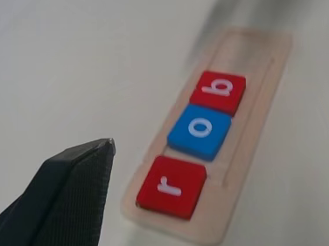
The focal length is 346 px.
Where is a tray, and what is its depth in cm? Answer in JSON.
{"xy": [251, 81], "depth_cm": 24.3}
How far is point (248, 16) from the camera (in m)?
0.291
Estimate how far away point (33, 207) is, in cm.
6.4
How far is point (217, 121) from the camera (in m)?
0.215
